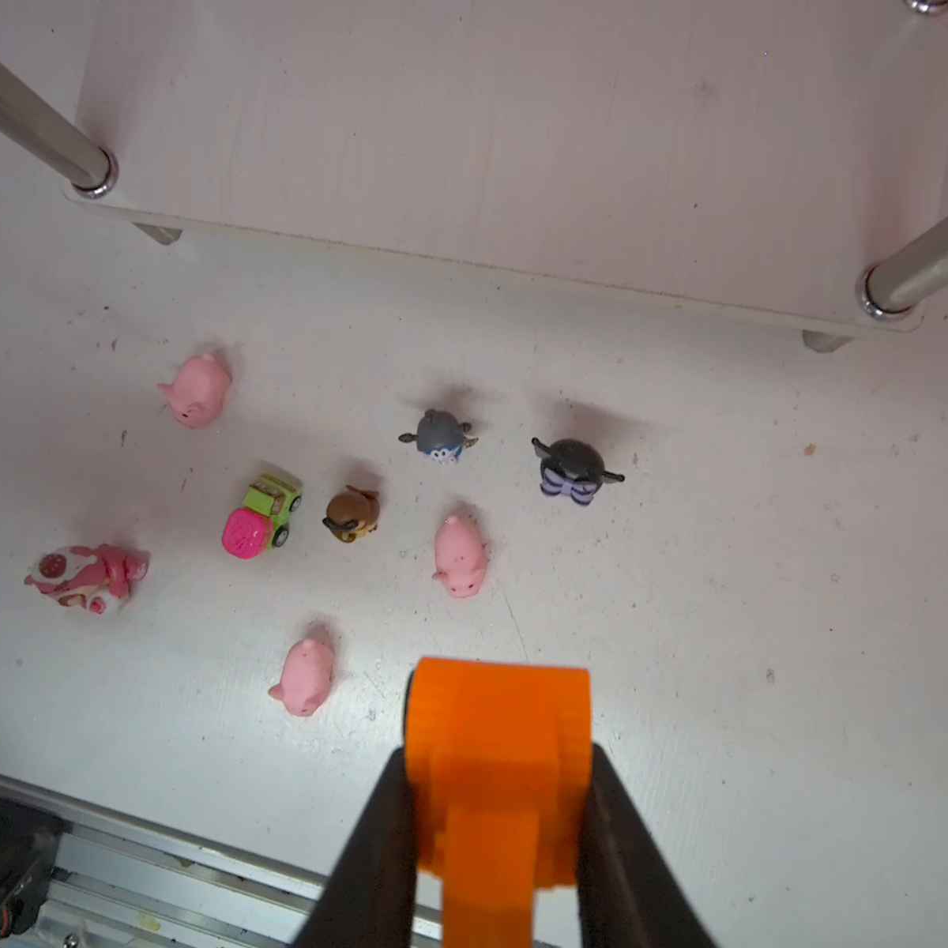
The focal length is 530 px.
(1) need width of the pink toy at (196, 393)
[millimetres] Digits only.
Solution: 43
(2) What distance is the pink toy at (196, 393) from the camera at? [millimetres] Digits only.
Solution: 360
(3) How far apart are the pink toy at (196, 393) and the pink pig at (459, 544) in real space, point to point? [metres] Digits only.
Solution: 0.203
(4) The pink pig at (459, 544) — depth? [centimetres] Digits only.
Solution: 33.5
